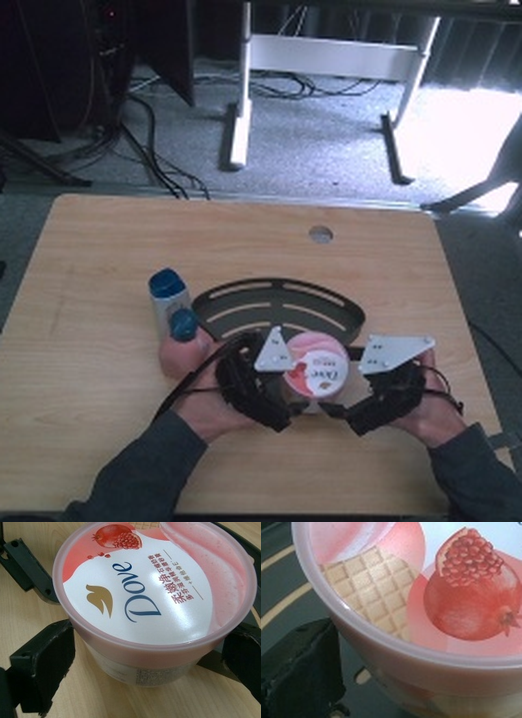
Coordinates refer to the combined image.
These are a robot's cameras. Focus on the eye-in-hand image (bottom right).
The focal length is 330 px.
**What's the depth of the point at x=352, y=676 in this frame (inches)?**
That's 7.8 inches.

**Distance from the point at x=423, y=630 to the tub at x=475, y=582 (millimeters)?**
About 15 millimeters.

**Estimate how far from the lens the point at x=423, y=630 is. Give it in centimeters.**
It's about 6.5 centimeters away.

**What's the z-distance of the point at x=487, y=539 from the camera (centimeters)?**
The point at x=487, y=539 sits about 7.0 centimeters away.

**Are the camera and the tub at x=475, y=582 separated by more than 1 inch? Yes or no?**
Yes

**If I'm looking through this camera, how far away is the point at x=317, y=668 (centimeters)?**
It's roughly 8.4 centimeters from the lens.

